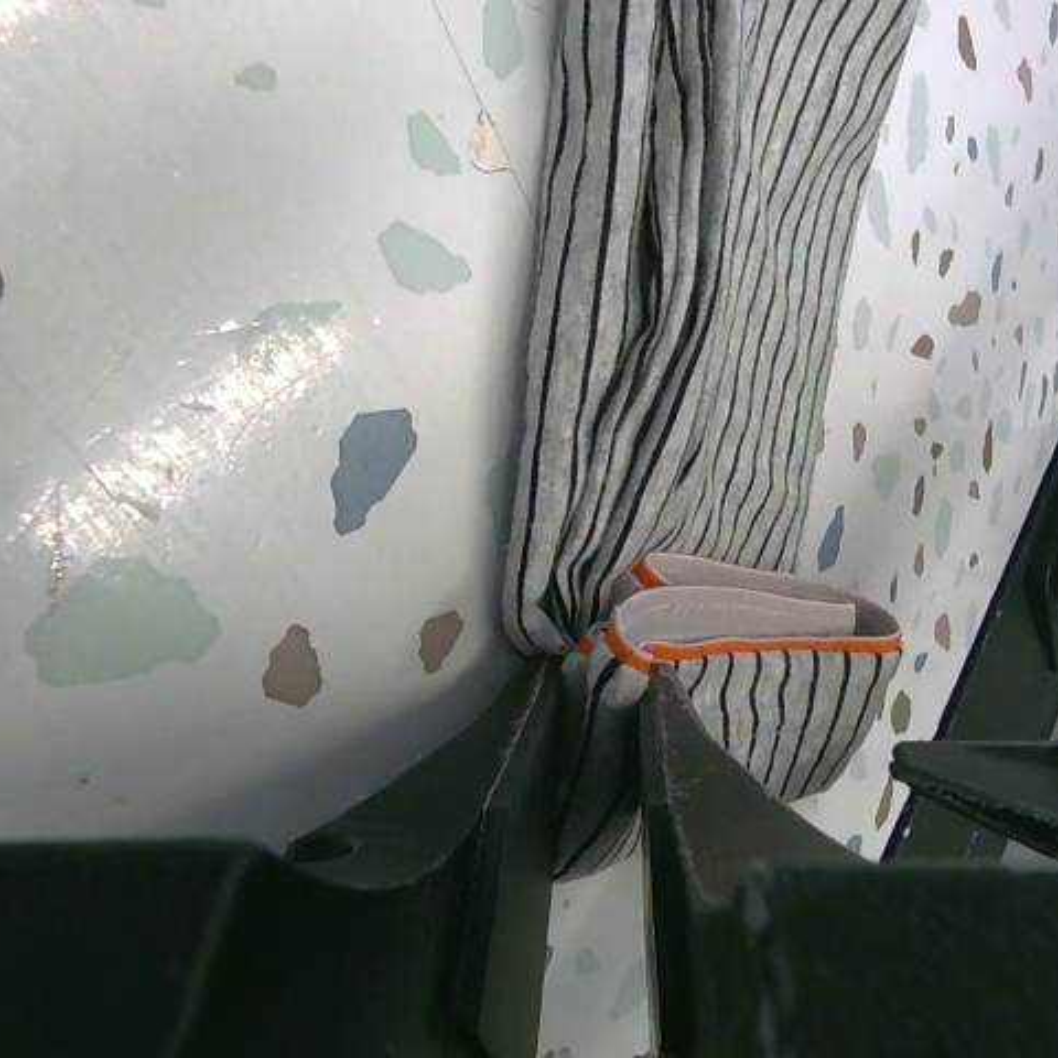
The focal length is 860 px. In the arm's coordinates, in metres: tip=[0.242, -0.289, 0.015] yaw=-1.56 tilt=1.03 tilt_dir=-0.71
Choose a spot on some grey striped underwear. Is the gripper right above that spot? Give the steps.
Grey striped underwear: pixel (713, 122)
Going straight down, the gripper lands at: (555, 664)
Offset right in the image ≈ 0.017 m
Offset up in the image ≈ 0.094 m
Image right, in the arm's axes = (cos(yaw), sin(yaw)) = (cos(-1.56), sin(-1.56)) = (0.011, -1.000)
Image up, in the arm's axes = (-sin(yaw), cos(yaw)) = (1.000, 0.011)
Move = offset right × image right + offset up × image up = 0.017 × (0.011, -1.000) + 0.094 × (1.000, 0.011) = (0.094, -0.016) m
Goal = tip + move = (0.242, -0.289) + (0.094, -0.016) = (0.336, -0.305) m
Length of the move = √(0.094² + (-0.016)²) = 0.095 m
Lined up (within 0.02 m)? 0.095 ≥ 0.02, so no
